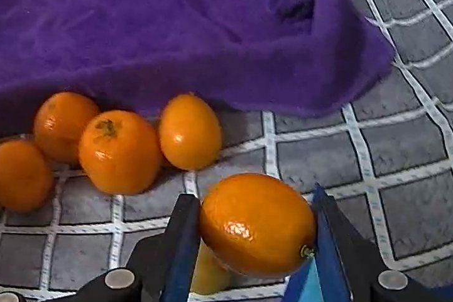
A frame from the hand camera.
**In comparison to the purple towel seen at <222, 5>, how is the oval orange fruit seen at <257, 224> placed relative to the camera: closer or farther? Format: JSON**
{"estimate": "closer"}

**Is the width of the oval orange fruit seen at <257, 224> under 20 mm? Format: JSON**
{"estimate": false}

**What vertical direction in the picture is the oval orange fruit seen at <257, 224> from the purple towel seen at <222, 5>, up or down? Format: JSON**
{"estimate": "down"}

